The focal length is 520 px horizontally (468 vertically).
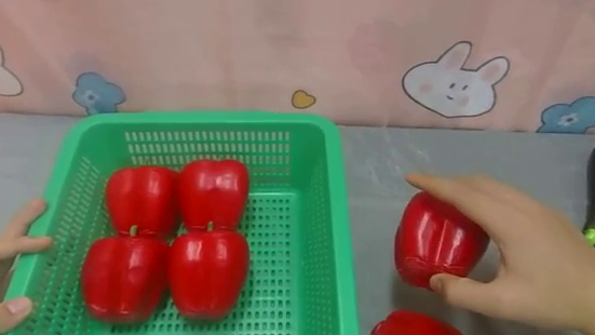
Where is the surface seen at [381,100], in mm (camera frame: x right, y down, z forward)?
(104, -92, 649)

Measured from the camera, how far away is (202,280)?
1.495 feet

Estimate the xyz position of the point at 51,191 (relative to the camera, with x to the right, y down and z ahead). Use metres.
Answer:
(-0.222, 0.024, 0.476)

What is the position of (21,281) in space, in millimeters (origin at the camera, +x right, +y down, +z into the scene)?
(-216, 99, 413)

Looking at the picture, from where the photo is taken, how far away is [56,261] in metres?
0.451

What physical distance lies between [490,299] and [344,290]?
0.111m

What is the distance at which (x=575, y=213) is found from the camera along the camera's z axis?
594 millimetres

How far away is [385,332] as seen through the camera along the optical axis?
442 mm

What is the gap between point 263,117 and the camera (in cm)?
53.0

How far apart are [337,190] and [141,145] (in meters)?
0.224

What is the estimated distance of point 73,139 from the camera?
0.507 meters

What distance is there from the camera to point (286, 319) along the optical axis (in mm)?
497

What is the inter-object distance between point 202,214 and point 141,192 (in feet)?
0.209

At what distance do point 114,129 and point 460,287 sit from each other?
35.7 centimetres

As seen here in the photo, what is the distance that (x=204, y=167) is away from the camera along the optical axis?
1.752ft

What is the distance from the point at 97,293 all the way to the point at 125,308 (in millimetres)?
29

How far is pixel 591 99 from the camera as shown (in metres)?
0.634

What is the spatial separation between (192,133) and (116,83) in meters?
0.172
